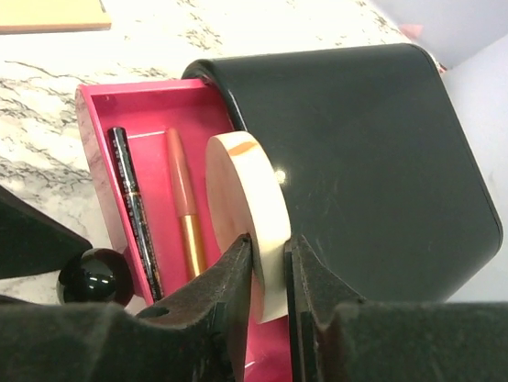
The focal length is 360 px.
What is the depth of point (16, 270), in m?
0.146
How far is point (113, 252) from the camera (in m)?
0.156
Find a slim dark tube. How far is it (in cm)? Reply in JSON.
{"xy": [116, 133], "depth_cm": 18.2}
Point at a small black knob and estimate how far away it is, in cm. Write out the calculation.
Pixel: (96, 275)
Edge pixels: (59, 275), (131, 277)
Size in pixels = sqrt((131 - 59)**2 + (277 - 275)**2) = 72 px
Physical size ~ 2.9 cm
Depth = focal length * physical size / size in pixels = 360 * 2.9 / 72 = 14.5 cm
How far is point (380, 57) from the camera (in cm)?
25.1
